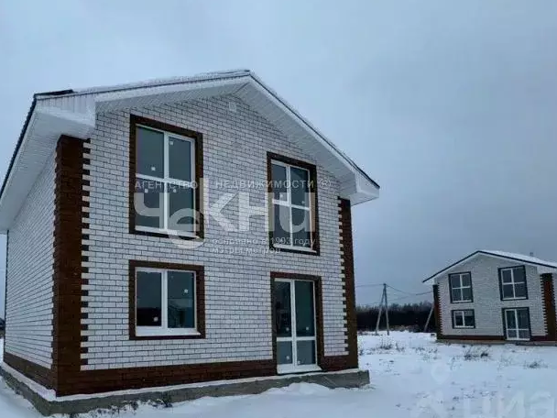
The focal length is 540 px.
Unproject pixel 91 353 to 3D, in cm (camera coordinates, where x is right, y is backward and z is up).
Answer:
(-303, -847, -233)

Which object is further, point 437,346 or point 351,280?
point 437,346

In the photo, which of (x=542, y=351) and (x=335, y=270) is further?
(x=542, y=351)

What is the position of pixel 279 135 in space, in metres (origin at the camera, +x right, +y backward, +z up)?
(0.01, -12.58, 1.71)

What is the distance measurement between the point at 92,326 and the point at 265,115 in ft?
20.1

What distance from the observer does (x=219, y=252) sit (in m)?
10.6

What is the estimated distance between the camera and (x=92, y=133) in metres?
9.24

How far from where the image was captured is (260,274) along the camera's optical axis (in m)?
11.3

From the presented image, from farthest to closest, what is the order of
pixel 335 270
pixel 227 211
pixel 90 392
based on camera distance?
pixel 335 270, pixel 227 211, pixel 90 392

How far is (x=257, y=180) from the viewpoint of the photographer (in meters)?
11.8

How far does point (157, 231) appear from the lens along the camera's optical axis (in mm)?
9845

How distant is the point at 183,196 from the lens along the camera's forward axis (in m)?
10.5

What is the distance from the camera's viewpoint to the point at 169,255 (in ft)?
32.4

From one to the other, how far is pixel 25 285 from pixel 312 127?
296 inches

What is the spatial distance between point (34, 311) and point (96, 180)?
340 centimetres

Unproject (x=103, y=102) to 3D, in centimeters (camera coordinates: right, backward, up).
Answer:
(-300, -908, 184)

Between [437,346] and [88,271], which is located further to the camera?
[437,346]

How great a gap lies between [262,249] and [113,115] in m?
4.11

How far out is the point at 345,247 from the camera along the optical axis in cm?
1350

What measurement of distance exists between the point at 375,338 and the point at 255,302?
3102 centimetres

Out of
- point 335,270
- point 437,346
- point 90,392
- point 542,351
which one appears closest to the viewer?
point 90,392

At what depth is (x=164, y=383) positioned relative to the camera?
30.5 feet

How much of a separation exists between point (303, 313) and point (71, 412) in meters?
5.79
